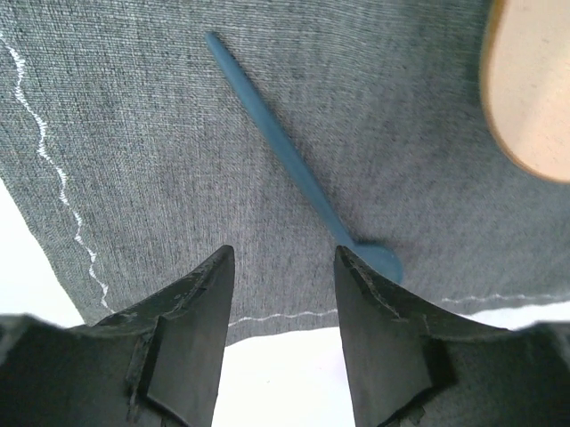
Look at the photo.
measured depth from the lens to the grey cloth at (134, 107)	5.3 inches.
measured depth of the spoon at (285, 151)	6.1 inches.
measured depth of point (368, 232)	7.9 inches.
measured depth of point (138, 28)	4.6 inches.
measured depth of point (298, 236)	7.6 inches.
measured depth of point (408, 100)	5.9 inches.
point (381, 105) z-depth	5.8 inches.
